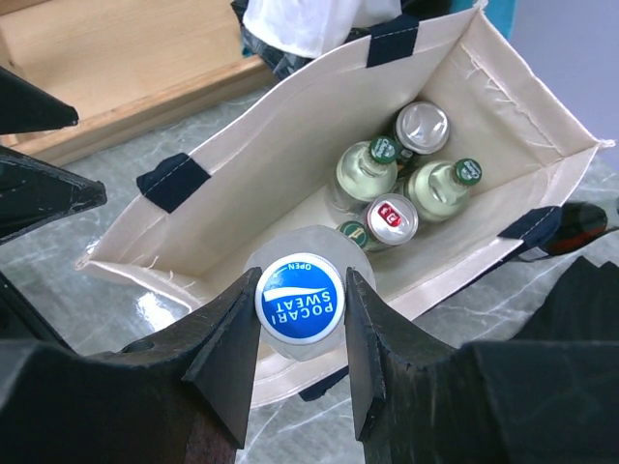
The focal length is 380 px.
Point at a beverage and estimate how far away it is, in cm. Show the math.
Position in the image: (437, 188)
Endpoints: (427, 165), (461, 209)
Size in the image = sqrt((461 - 427)^2 + (209 - 165)^2) = 56 px
Real size: about 5.9 cm
Distance = focal length * real size / size in the image = 380 * 5.9 / 56 = 40.0 cm
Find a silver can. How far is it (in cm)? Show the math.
Position in the image: (390, 217)
Endpoints: (365, 227), (416, 213)
Size in the image = sqrt((416 - 365)^2 + (227 - 213)^2) = 53 px
Real size: about 5.4 cm
Distance = focal length * real size / size in the image = 380 * 5.4 / 53 = 38.7 cm
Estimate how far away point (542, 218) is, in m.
0.256
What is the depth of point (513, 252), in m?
0.265
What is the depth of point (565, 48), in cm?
50.4
